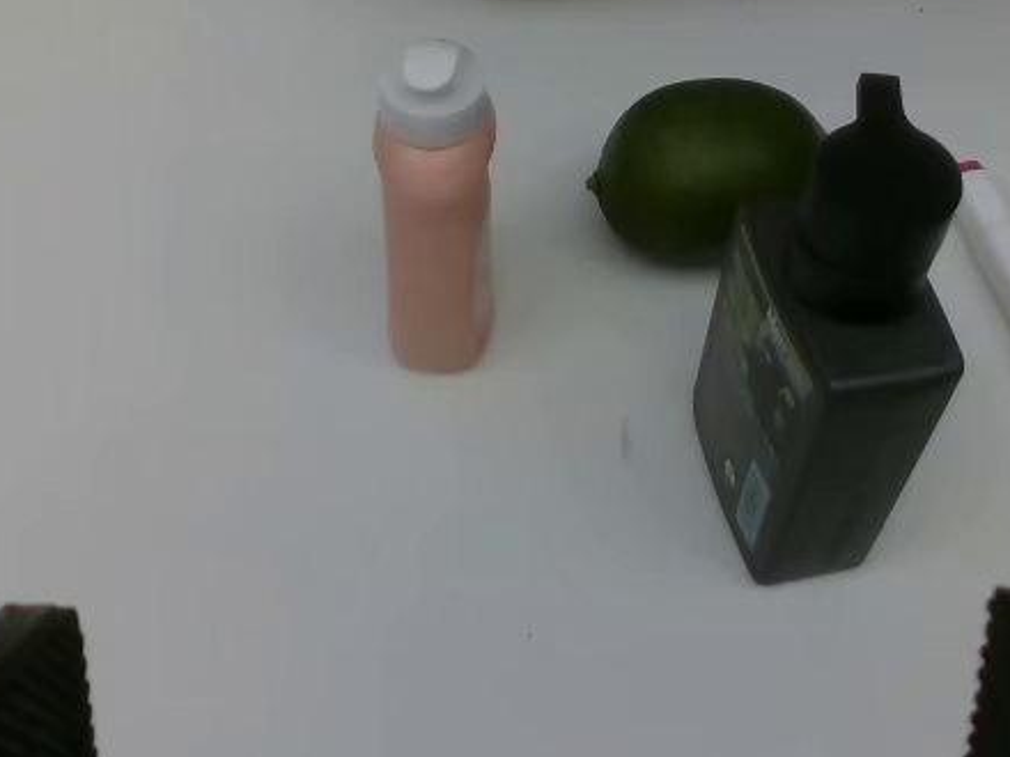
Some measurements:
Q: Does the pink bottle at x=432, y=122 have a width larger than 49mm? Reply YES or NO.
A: NO
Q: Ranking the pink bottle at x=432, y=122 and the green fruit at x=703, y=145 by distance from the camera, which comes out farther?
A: green fruit
